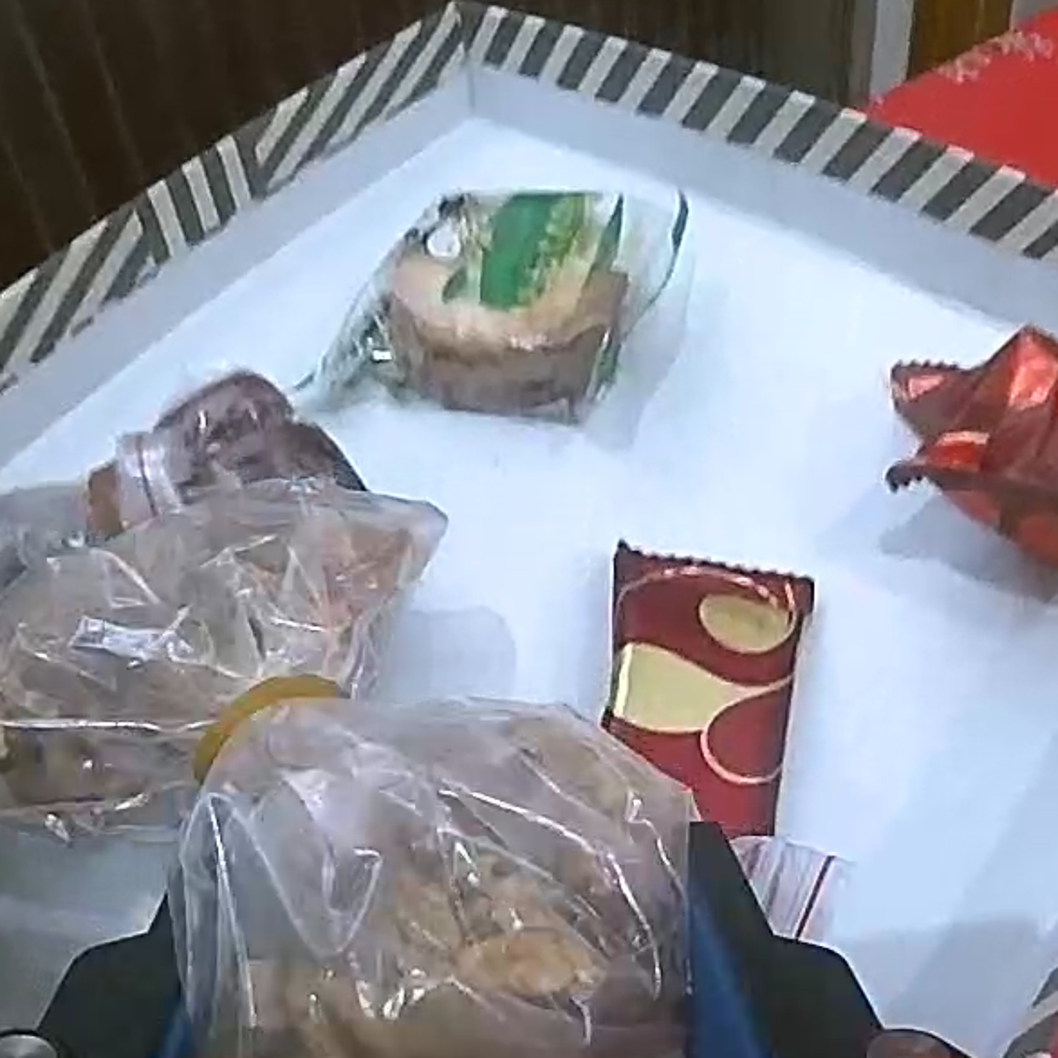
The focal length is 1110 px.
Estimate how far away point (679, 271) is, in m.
0.240
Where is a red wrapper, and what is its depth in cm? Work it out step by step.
Position in the image: (708, 643)
Opposite edges: (612, 678), (788, 709)
Span in the image = sqrt((788 - 612)**2 + (709 - 678)**2) = 179 px
Physical span ~ 2.8 cm
Depth = focal length * physical span / span in the image = 1110 * 2.8 / 179 = 17.4 cm
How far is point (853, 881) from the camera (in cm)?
15.3
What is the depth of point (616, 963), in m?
0.105
